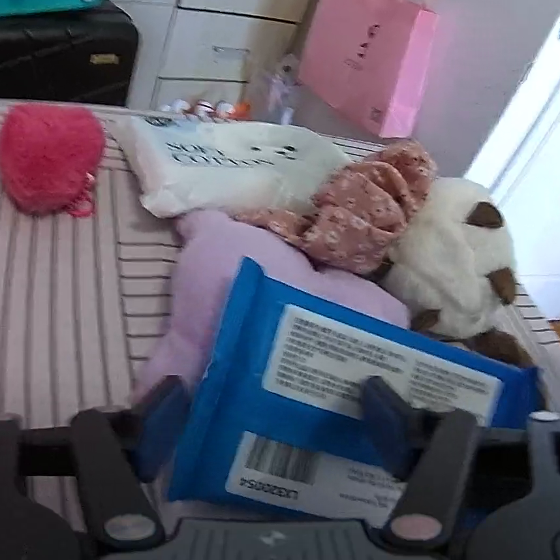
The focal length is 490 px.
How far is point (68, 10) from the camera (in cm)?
71.0
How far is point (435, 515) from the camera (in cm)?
6.2
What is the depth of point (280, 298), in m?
0.158
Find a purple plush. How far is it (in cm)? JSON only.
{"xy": [218, 243], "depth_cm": 19.5}
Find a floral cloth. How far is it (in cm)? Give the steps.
Pixel: (366, 205)
Opposite edges: (329, 178), (371, 271)
Size in pixels = √((371 - 329)² + (271 - 178)²) = 102 px
Actual size ≈ 4.5 cm
Distance = focal length · actual size / size in pixels = 490 · 4.5 / 102 = 21.6 cm
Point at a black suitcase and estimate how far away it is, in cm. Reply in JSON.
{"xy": [79, 55], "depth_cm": 72.7}
